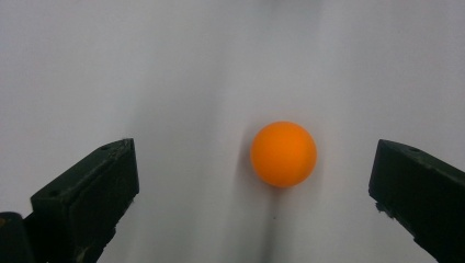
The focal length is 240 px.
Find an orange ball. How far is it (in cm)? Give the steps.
Position in the image: (283, 149)
Endpoints: (250, 154), (316, 154)
Size in pixels = 316 − 250 = 66 px
True size ≈ 3.9 cm
Depth = focal length × true size / size in pixels = 240 × 3.9 / 66 = 14.2 cm
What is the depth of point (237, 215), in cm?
16.7
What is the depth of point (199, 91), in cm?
19.7
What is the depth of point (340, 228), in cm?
15.7
